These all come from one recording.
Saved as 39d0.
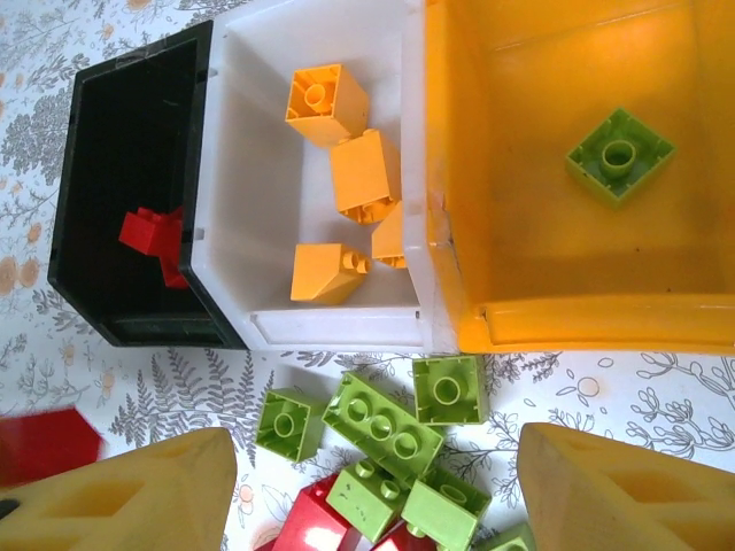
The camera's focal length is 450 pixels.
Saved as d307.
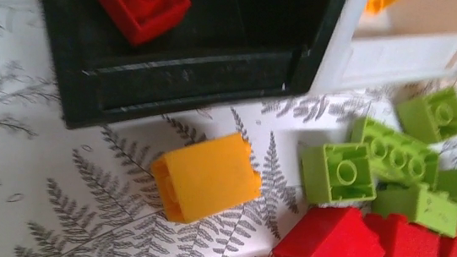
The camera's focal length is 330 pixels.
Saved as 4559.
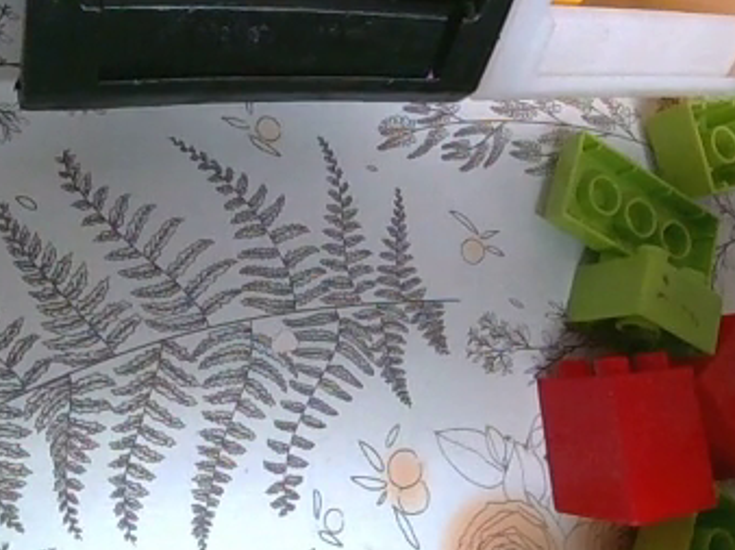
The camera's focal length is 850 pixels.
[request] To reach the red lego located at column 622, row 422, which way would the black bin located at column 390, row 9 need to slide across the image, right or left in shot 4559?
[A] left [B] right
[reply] B
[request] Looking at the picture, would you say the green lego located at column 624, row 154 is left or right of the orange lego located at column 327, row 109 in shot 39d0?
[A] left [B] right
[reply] B
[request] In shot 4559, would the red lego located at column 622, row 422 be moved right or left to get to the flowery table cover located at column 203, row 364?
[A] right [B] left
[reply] B
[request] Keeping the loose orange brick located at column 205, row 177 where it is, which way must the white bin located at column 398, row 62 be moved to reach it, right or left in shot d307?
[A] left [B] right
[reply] A
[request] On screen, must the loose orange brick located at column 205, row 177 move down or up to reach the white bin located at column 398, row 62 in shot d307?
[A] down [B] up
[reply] B
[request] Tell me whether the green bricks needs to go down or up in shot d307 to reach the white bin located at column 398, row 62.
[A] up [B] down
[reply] A
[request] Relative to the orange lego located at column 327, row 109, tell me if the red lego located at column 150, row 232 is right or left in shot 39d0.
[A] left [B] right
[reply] A
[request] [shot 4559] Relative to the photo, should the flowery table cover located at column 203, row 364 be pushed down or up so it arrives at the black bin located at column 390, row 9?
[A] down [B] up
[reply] B
